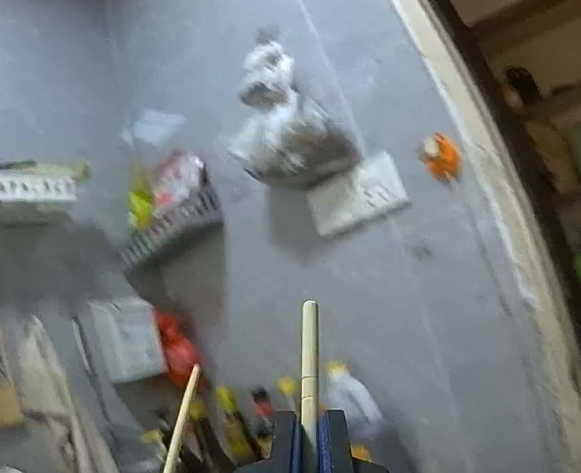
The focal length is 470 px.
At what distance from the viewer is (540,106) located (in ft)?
5.66

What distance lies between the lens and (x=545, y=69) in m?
1.76

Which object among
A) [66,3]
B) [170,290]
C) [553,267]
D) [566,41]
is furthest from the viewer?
[566,41]

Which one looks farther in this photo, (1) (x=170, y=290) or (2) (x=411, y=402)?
(1) (x=170, y=290)

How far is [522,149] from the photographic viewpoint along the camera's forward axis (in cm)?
154.5

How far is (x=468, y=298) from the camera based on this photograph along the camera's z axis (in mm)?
677

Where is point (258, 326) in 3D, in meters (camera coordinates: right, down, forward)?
(-0.064, 0.178, 0.923)

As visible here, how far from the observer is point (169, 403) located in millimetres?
968

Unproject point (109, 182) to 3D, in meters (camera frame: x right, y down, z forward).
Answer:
(-0.440, -0.142, 1.093)

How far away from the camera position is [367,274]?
780 mm

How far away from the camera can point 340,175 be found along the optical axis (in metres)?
0.80

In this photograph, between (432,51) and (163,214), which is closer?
(432,51)

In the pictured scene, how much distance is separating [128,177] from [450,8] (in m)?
1.25

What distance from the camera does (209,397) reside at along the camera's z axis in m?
1.01

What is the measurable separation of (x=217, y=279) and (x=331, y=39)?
540 mm

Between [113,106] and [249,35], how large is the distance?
1.541ft

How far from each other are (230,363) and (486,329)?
21.52 inches

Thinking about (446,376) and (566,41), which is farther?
(566,41)

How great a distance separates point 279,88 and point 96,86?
0.66 metres

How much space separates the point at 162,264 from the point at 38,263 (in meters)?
0.31

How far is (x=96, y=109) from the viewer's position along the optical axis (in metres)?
1.15

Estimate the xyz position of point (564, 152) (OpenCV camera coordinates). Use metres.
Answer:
(1.113, -0.381, 1.684)

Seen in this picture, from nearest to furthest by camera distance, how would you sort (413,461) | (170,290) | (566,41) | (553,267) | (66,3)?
(553,267) → (413,461) → (170,290) → (66,3) → (566,41)
